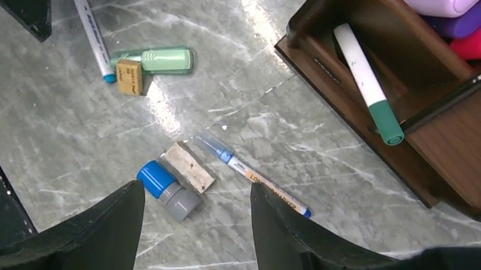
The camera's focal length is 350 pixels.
For a two-finger grasp, how wide is the tan eraser near (178, 158)? Reply in plain English.
Something like 0.021m.
How much length does the tan eraser near (178, 158) have? Reply in plain English.
Maybe 0.055m.
Is the organiser or is the tan eraser near (178, 158) the farther one from the camera? Reply in plain English.
The tan eraser sits farther back.
What's the straight distance from the tan eraser near (178, 158) over to the organiser near (429, 86)? Reply in plain English.
They're about 0.220m apart.
